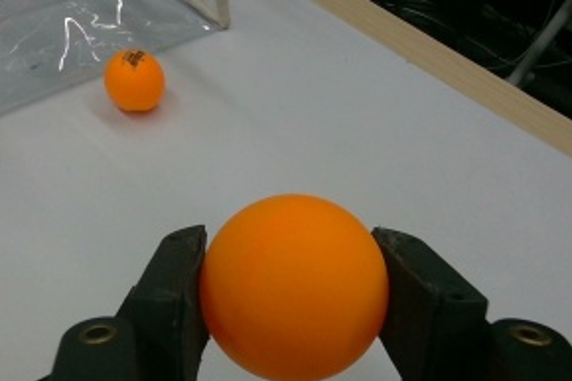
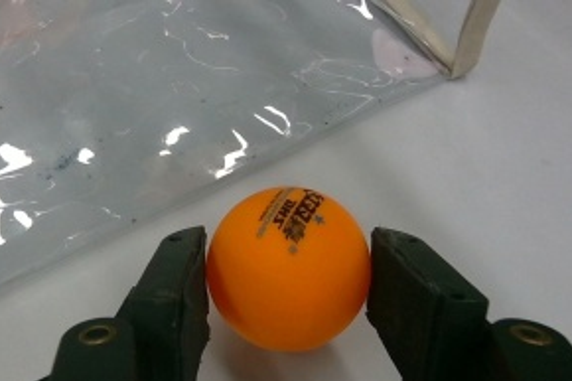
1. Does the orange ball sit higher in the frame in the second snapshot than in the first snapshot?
no
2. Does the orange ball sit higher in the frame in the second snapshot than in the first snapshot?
no
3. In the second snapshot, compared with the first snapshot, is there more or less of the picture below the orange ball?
less
